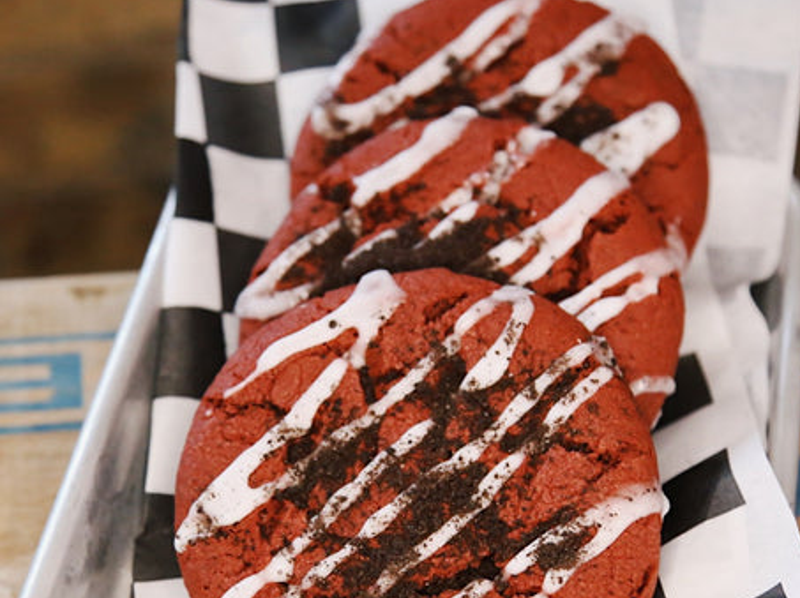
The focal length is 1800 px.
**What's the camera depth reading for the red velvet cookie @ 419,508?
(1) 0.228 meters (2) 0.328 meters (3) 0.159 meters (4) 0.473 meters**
2

